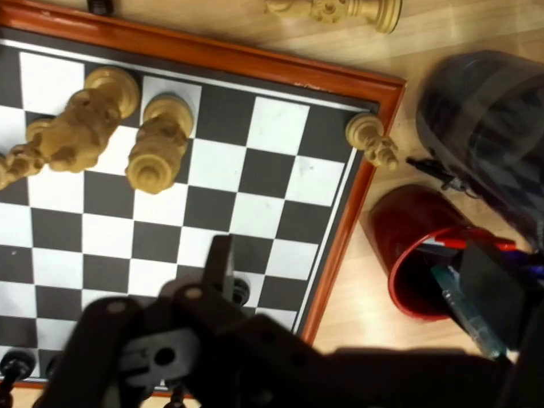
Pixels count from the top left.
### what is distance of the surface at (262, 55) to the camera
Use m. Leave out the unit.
0.292

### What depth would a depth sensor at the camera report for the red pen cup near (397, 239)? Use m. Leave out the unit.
0.321

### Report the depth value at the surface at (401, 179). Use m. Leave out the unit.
0.366

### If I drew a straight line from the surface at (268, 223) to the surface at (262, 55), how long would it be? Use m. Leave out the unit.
0.135

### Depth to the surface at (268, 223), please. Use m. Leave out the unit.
0.355

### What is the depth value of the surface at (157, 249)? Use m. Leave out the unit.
0.358

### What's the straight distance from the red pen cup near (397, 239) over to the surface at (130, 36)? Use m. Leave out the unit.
0.239

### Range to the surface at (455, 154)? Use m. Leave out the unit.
0.280

